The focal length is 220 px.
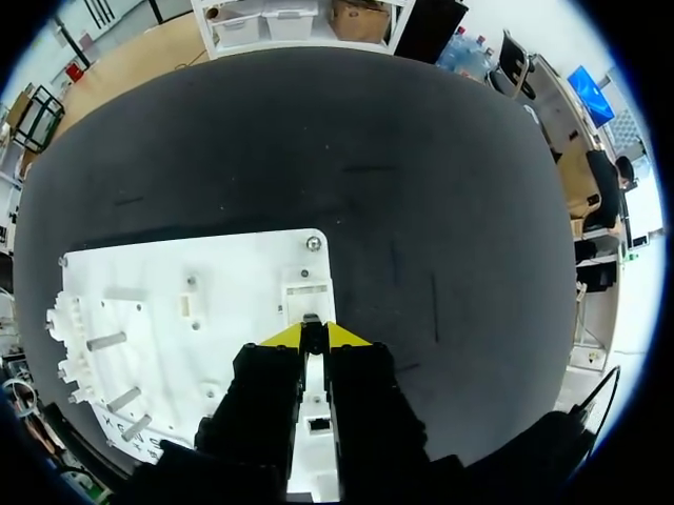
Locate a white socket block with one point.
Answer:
[306, 294]

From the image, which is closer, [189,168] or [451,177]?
[189,168]

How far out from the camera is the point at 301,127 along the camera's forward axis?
15.8 cm

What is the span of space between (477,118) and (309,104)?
0.198m

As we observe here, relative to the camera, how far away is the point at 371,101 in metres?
0.169

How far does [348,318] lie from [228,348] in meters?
0.083

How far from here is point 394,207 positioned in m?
0.156

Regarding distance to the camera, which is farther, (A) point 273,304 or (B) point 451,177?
(B) point 451,177

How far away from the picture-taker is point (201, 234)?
0.459 feet

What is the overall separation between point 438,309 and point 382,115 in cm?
16.9

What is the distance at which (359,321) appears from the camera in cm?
14.3

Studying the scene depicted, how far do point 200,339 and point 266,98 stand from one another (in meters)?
0.199

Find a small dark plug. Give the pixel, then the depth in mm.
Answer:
(313, 329), 103 mm

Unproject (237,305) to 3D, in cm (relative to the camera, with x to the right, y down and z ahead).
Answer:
(-5.5, 3.8, 13.1)

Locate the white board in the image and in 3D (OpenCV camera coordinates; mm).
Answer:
(212, 274), at (-73, 18, 132)

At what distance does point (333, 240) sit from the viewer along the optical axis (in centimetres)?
14.8

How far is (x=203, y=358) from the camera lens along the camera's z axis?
0.401 feet

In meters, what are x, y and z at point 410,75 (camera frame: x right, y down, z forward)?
(0.096, -0.193, 0.182)

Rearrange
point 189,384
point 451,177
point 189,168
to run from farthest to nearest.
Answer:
point 451,177, point 189,168, point 189,384

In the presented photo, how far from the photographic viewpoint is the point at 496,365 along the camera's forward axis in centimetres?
14.9
